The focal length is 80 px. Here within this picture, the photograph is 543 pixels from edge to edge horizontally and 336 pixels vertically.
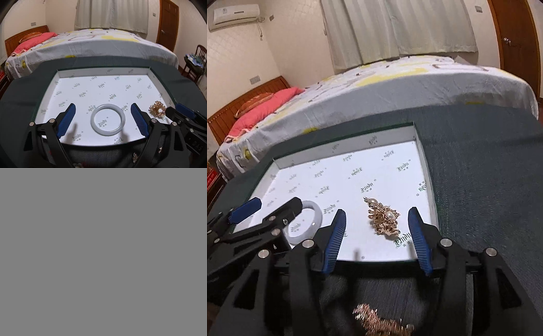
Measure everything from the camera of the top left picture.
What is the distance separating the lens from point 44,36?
89.2 centimetres

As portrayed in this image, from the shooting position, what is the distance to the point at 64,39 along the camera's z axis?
601mm

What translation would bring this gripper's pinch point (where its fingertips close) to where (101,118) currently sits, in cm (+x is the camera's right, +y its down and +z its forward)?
(-0.4, 3.7, 2.3)

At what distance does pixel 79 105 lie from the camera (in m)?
0.177

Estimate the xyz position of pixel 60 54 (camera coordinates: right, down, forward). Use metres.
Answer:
(-0.282, -0.191, 0.449)

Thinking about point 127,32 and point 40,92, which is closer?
point 40,92

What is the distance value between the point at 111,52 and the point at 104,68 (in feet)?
0.798

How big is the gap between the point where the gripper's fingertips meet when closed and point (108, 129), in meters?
0.054

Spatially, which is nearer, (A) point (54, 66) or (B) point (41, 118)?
(B) point (41, 118)

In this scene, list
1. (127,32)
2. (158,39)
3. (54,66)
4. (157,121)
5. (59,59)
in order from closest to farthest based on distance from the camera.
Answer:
(157,121), (54,66), (59,59), (127,32), (158,39)

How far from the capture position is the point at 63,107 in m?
0.168

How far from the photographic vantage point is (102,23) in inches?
52.88

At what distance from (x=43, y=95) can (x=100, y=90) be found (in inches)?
6.04

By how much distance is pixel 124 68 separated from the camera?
250mm

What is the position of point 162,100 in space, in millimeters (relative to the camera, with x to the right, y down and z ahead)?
(172, 50, 181)

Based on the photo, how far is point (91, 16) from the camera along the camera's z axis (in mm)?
1245

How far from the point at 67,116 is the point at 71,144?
0.079 meters

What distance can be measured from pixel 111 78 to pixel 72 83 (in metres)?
0.123

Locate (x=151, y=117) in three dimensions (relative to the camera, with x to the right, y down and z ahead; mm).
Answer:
(112, 79, 148)

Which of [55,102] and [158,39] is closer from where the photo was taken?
[55,102]

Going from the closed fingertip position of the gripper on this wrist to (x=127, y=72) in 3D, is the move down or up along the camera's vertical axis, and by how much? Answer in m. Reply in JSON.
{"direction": "up", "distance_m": 0.071}

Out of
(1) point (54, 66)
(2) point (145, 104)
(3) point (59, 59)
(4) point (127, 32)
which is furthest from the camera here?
(4) point (127, 32)

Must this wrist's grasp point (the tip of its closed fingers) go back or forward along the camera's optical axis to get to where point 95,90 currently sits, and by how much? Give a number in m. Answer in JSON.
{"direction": "forward", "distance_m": 0.082}

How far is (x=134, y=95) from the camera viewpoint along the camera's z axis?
0.654ft

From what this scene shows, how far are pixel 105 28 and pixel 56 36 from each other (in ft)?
3.382

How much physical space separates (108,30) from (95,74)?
140.6 centimetres

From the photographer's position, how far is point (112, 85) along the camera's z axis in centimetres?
22.8
